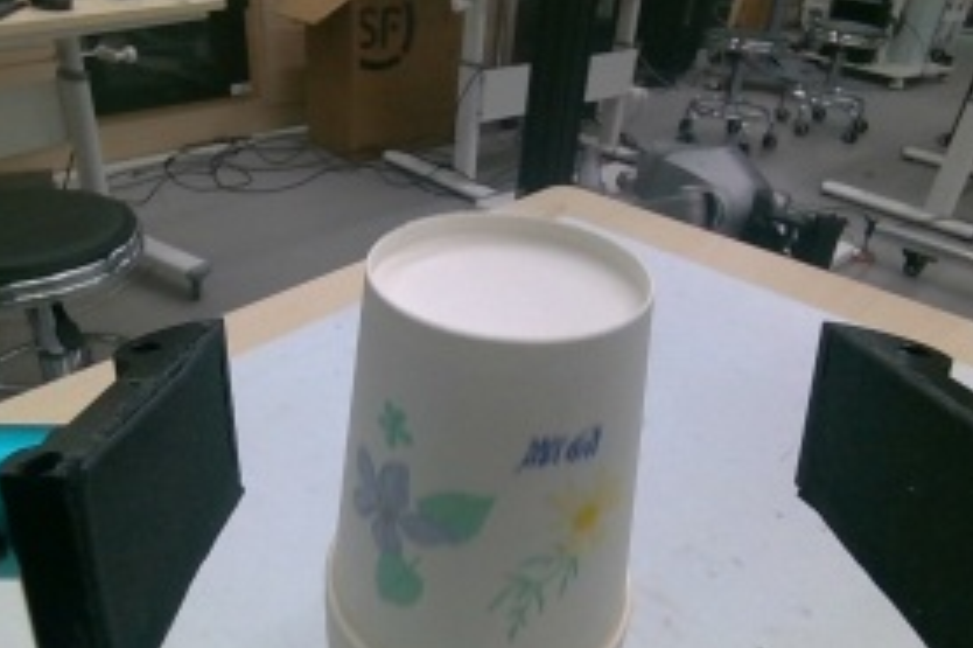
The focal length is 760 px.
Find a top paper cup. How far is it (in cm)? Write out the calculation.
Pixel: (481, 572)
Edge pixels: (349, 440), (634, 465)
Apparent size = sqrt((634 - 349)^2 + (465 - 440)^2) = 286 px
Actual size ≈ 5.5 cm
Depth = focal length * actual size / apparent size = 760 * 5.5 / 286 = 14.6 cm
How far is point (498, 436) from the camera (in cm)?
12.6
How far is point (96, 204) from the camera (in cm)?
113.9
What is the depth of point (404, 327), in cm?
12.5
